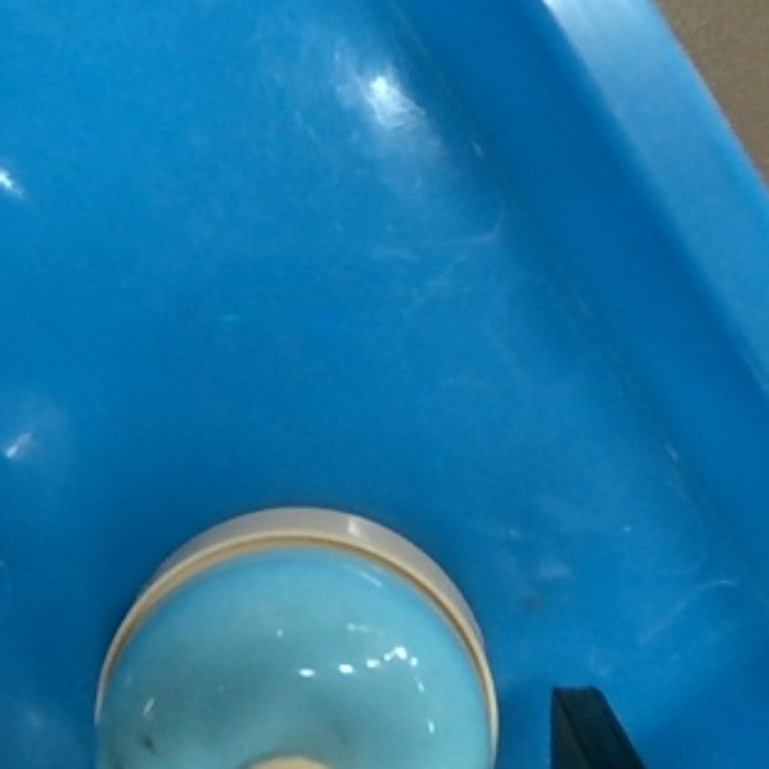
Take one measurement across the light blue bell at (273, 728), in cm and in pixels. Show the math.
True size ≈ 5.9 cm
Edges: (95, 728), (497, 728)
Size in the image = 497 - 95 = 402 px
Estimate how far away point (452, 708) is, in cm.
13.5
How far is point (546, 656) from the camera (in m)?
0.163
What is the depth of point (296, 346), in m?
0.160
